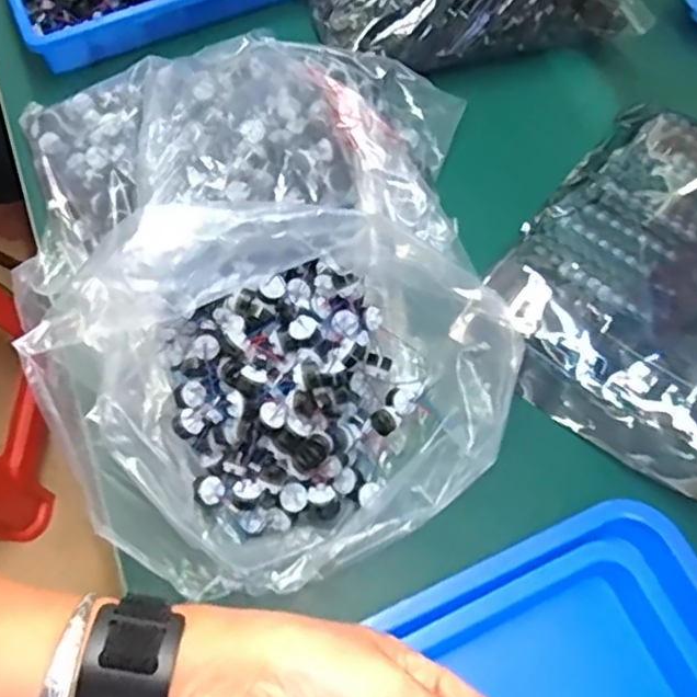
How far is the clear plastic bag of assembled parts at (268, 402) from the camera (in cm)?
53.1
